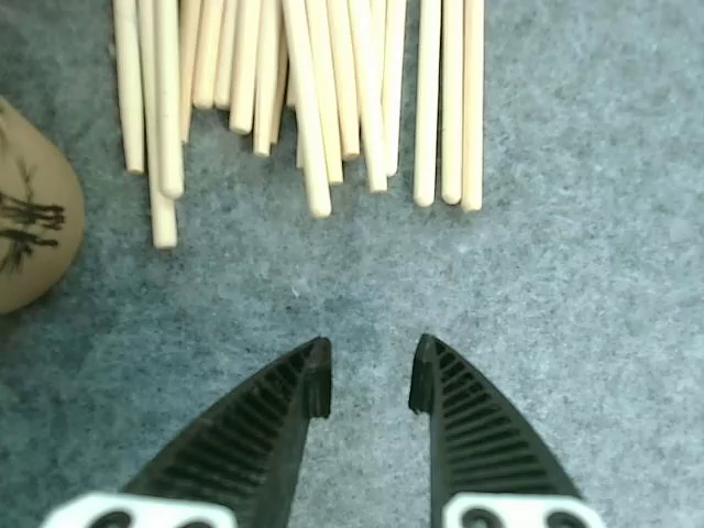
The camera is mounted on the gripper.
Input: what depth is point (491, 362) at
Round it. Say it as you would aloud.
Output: Fourteen centimetres.
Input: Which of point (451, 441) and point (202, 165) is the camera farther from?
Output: Point (202, 165).
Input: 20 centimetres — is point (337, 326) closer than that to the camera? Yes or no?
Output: Yes.
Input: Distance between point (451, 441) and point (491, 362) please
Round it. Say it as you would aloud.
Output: Five centimetres.
